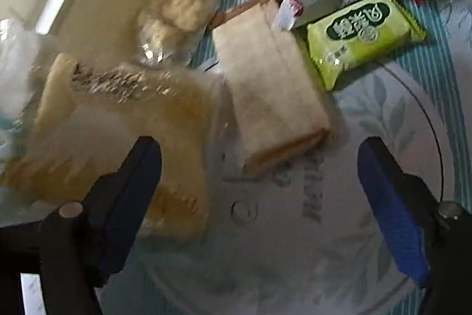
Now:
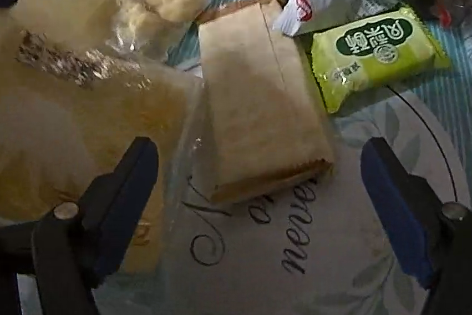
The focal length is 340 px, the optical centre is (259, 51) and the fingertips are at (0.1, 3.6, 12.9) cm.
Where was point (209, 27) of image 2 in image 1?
[220, 30]
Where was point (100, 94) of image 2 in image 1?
[143, 102]
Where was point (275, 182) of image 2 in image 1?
[290, 151]
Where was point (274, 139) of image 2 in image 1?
[284, 117]
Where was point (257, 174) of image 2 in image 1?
[274, 147]
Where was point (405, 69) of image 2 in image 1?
[386, 46]
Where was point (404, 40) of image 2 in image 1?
[382, 21]
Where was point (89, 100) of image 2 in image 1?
[135, 109]
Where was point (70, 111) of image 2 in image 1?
[122, 120]
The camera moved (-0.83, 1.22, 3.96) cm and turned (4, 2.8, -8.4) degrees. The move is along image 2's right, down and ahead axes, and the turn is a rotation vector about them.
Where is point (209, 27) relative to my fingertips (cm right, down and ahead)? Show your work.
Match in image 1: (220, 30)
Lens distortion: small
With the camera's turn undone = (220, 30) rotated by (-4, -2.8, 8.4) degrees = (205, 47)
Disparity in y = 47 - 27 = 20 px
Pixels from centre = 47 - 51 = -4 px
Depth = (focal length * move down - pixels from centre * move ahead) / disparity = (340 * 1.22 - (-4) * 3.96) / 20 = (414.8 - (-15.84)) / 20 = 430.64 / 20 = 21.5 cm
Right of the camera = (x - centre x) * depth / focal length = (209 - 259) * 21.5 / 340 = -3.2 cm
Down from the camera = (y - centre y) * depth / focal length = (27 - 51) * 21.5 / 340 = -1.5 cm
Offset = (right, down, depth) - fingertips = (-3.2, -1.5, 21.5) - (0.1, 3.6, 12.9) = (-3.3, -5.1, 8.6) cm
Between the fingers? no
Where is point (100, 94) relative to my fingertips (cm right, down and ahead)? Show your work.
Match in image 1: (143, 102)
Lens distortion: too large to triangulate
Estimated depth: about 13.9 cm
Right of the camera: about -7.1 cm
Down from the camera: about 1.9 cm
Offset = (right, down, depth) - fingertips = (-7.1, 1.9, 13.9) - (0.1, 3.6, 12.9) = (-7.2, -1.7, 1.0) cm
Between the fingers? no
